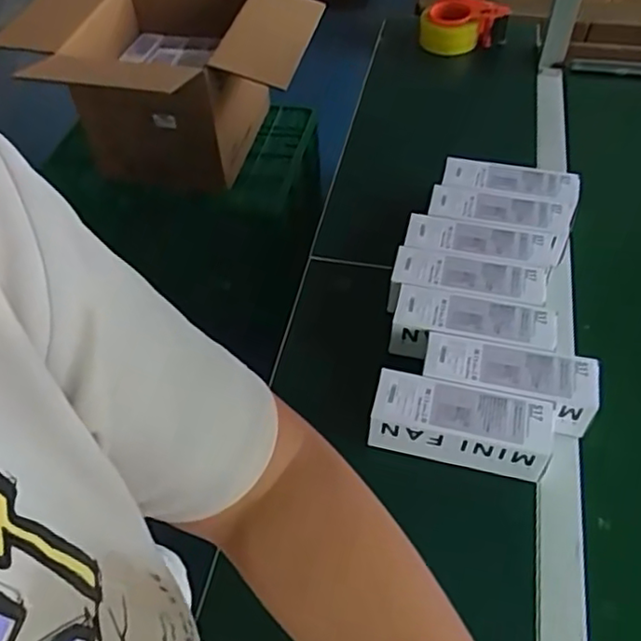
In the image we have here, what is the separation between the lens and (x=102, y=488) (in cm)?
23.9

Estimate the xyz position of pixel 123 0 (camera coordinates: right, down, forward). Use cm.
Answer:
(-48.2, -78.2, 156.5)

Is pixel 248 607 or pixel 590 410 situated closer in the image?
pixel 248 607

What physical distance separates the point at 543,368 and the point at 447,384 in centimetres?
10.0

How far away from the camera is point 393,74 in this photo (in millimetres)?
1298

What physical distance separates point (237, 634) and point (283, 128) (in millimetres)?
1398

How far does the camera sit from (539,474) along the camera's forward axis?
25.23 inches

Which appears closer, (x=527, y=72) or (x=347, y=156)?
(x=527, y=72)

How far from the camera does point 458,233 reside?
80.7 cm

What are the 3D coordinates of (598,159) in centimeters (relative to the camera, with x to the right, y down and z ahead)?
(56.4, -32.6, 133.6)

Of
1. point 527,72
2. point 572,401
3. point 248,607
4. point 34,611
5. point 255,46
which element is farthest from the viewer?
point 255,46

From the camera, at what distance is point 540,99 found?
46.92 inches

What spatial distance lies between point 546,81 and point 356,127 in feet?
1.273

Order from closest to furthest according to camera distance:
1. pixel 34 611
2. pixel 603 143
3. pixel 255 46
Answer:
pixel 34 611
pixel 603 143
pixel 255 46

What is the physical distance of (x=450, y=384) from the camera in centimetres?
66.7

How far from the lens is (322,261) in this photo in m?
0.876

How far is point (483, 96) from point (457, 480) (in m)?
0.840

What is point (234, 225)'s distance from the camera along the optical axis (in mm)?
1611

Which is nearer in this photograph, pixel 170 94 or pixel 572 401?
pixel 572 401

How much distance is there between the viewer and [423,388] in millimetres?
665

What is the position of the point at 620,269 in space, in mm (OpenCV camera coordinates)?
(695, -118, 1527)

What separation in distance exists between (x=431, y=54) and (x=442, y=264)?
0.633 meters

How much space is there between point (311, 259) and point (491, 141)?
650 mm
